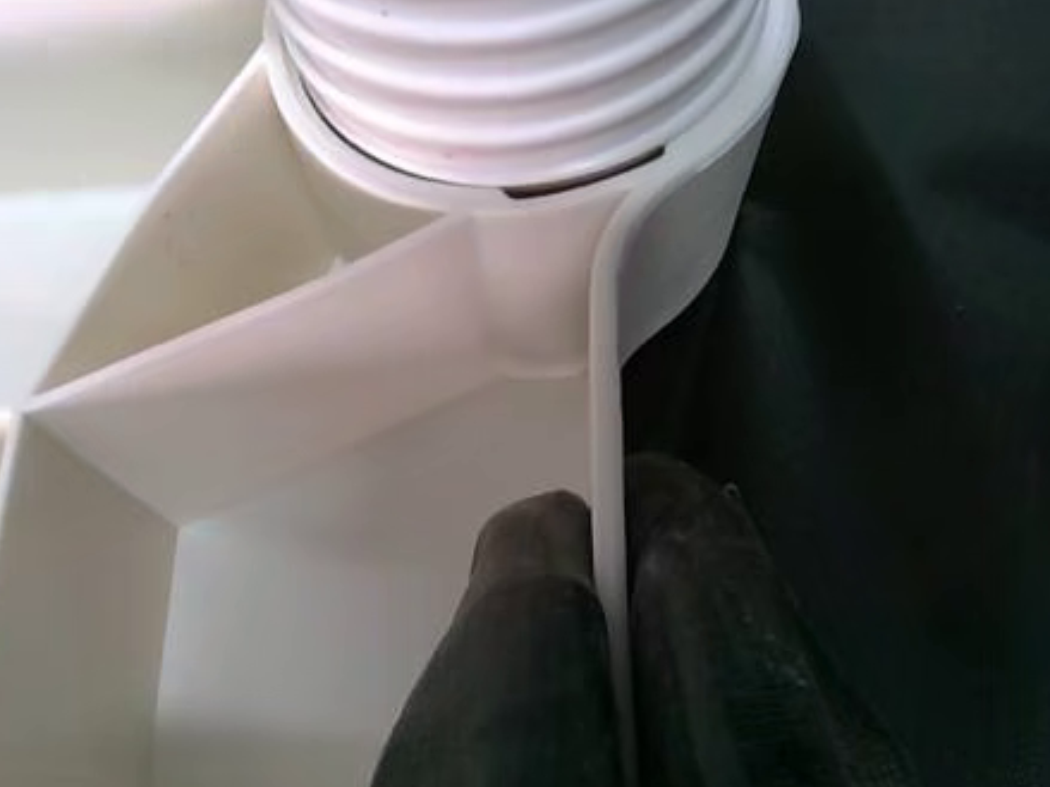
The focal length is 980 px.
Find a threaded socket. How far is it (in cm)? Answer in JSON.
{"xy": [522, 32], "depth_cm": 8.9}
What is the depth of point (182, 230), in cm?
13.9
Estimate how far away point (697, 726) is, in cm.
6.1
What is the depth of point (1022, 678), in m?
0.136
